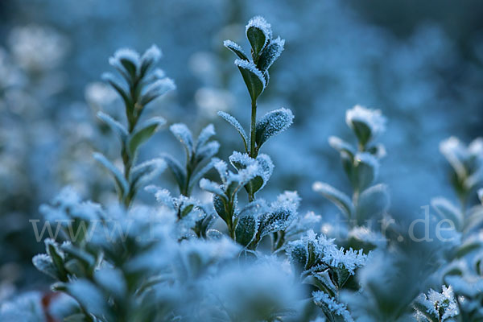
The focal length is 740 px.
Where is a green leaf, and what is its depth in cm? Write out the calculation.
Pixel: (113, 172)
Edges: (97, 153), (126, 192)
Size in the image = sqrt((126 - 97)^2 + (192 - 153)^2) = 49 px
Physical size ≈ 1.9 cm
Depth = focal length * physical size / size in the image = 740 * 1.9 / 49 = 28.7 cm
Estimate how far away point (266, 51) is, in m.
0.276
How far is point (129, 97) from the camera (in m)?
0.293
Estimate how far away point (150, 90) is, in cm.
29.2
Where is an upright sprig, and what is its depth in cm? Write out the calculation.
Pixel: (253, 161)
Edges: (249, 249), (258, 16)
Size in the image = sqrt((258 - 249)^2 + (249 - 16)^2) = 233 px
Physical size ≈ 8.6 cm
Depth = focal length * physical size / size in the image = 740 * 8.6 / 233 = 27.3 cm
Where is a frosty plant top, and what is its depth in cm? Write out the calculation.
Pixel: (134, 105)
Edges: (128, 206), (139, 55)
Size in the image = sqrt((139 - 128)^2 + (206 - 55)^2) = 151 px
Physical size ≈ 6.0 cm
Depth = focal length * physical size / size in the image = 740 * 6.0 / 151 = 29.4 cm
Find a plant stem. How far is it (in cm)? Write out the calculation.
Pixel: (253, 130)
Edges: (252, 157), (254, 100)
Size in the image = sqrt((254 - 252)^2 + (157 - 100)^2) = 57 px
Physical size ≈ 2.1 cm
Depth = focal length * physical size / size in the image = 740 * 2.1 / 57 = 27.3 cm
